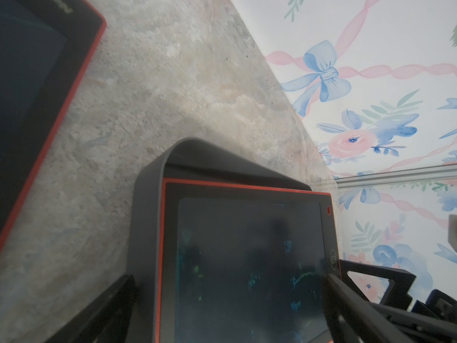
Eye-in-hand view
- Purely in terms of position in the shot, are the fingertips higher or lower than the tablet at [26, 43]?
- lower
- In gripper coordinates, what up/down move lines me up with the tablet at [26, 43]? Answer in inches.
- up 3.9 in
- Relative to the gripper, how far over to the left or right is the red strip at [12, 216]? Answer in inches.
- left 3.6 in
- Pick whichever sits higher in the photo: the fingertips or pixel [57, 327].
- the fingertips
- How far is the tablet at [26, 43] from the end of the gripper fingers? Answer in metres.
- 0.144 m
